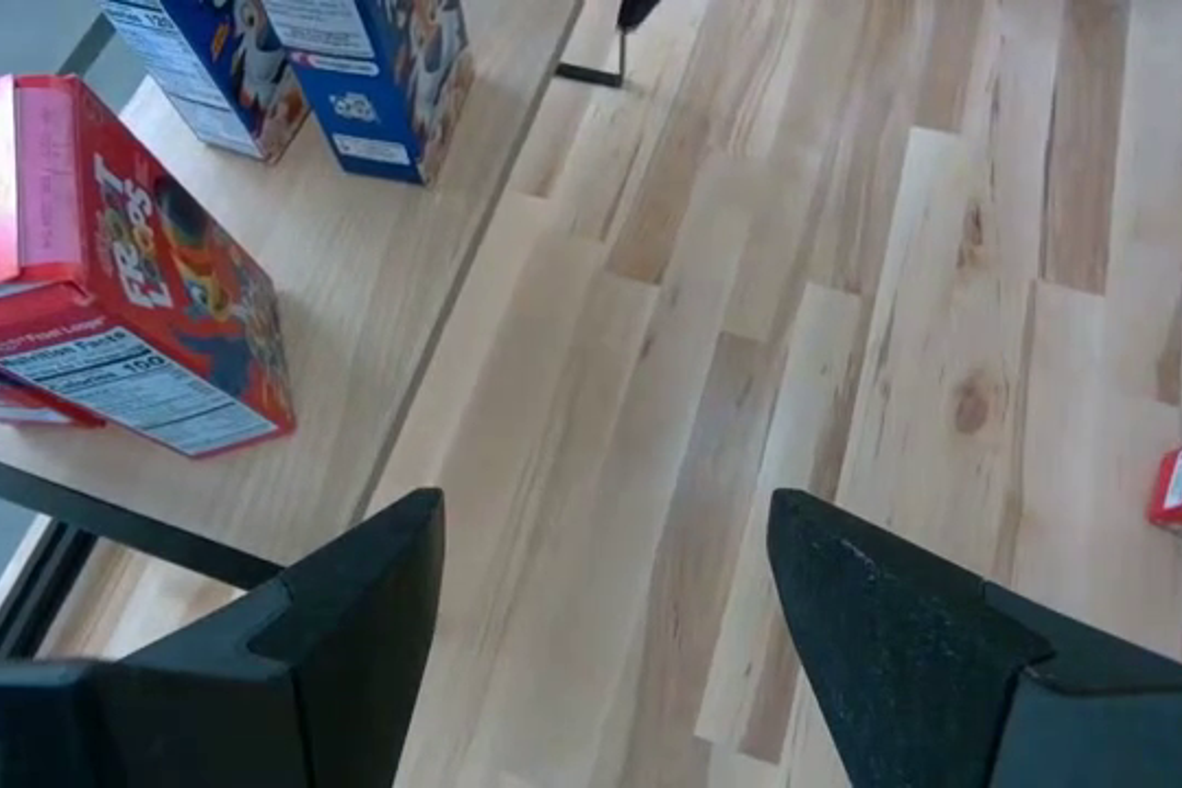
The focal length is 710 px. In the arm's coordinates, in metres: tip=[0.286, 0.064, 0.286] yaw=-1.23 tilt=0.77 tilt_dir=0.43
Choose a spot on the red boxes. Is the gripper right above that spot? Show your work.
Red boxes: at (88, 261)
Spot straight below the gripper: (621, 659)
Gap right in the picture ≈ -0.127 m
Gap up in the picture ≈ 0.076 m
Picture right, in the arm's axes = (cos(yaw), sin(yaw)) = (cos(-1.23), sin(-1.23)) = (0.334, -0.942)
Picture up, in the arm's axes = (-sin(yaw), cos(yaw)) = (0.942, 0.334)
Move = gap right × picture right + gap up × picture up = -0.127 × (0.334, -0.942) + 0.076 × (0.942, 0.334) = (0.029, 0.145) m
Target = tip + move = (0.286, 0.064) + (0.029, 0.145) = (0.315, 0.209) m
Distance to move = √(0.029² + 0.145²) = 0.148 m
Lined up (within 0.02 m)? 0.148 ≥ 0.02, so no
